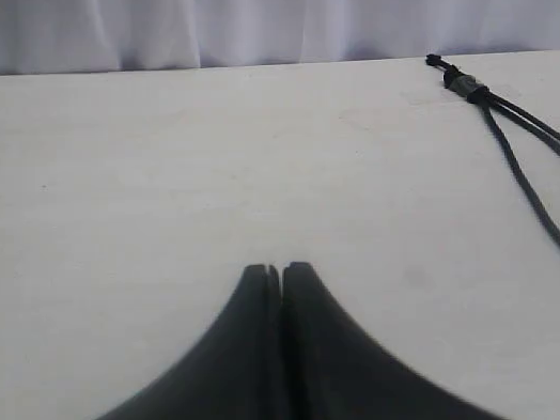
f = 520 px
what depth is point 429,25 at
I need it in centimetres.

Approx. 67.5 centimetres

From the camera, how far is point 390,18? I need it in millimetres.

Approx. 658 millimetres

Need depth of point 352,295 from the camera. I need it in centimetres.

Approx. 35.7 centimetres

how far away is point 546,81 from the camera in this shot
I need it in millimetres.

Approx. 642 millimetres

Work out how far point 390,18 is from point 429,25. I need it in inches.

Approx. 2.2 inches

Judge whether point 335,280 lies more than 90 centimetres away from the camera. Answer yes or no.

No

